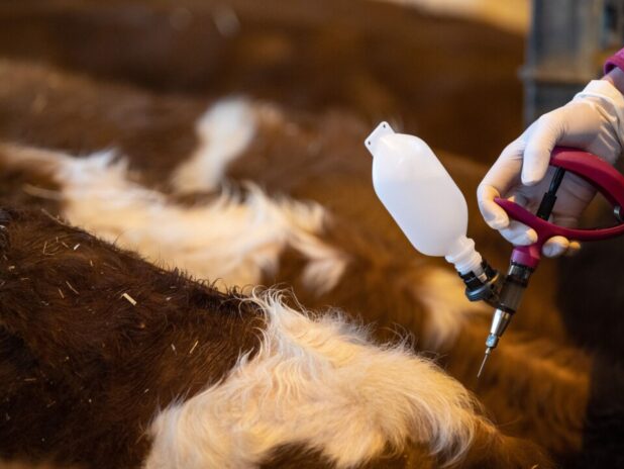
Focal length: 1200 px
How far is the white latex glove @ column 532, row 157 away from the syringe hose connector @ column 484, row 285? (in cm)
12.1
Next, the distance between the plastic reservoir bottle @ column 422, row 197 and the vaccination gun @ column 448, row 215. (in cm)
2.9
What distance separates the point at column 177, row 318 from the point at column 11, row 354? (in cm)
15.5
